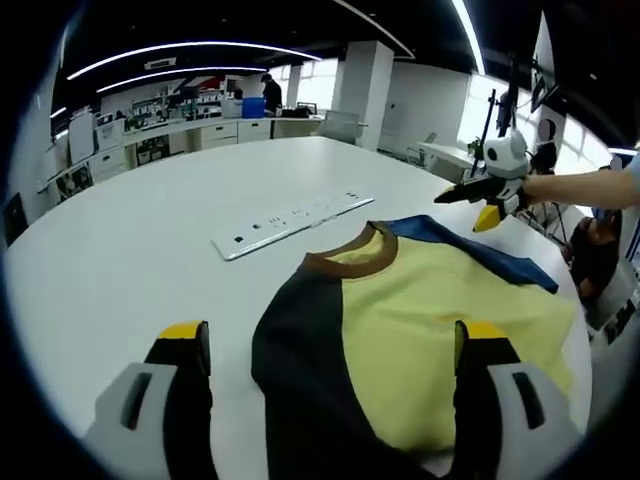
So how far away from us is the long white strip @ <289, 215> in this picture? 30 centimeters
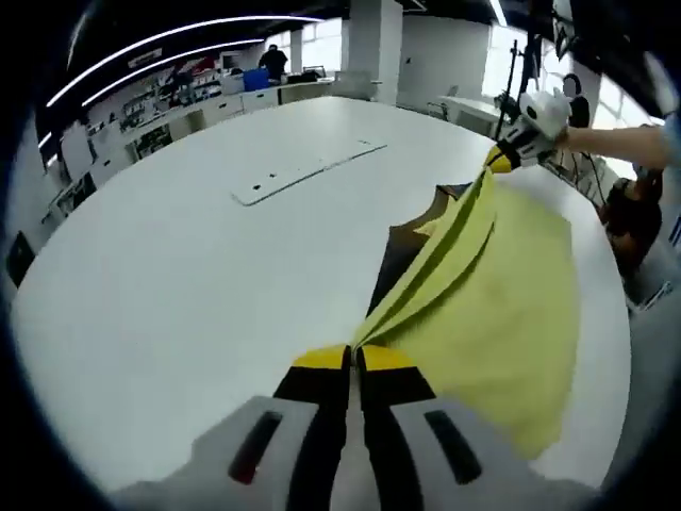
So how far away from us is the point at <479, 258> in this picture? 19 centimeters
